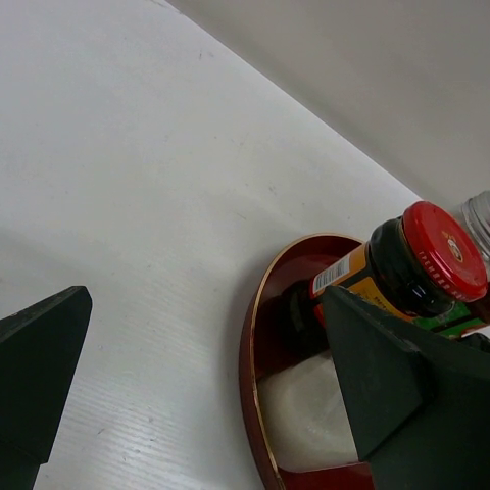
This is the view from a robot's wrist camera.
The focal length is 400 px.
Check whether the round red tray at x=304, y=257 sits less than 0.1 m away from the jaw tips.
Nope.
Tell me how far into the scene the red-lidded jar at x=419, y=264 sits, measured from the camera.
The depth is 0.219 m.
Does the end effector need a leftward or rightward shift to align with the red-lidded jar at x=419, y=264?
Right, I think.
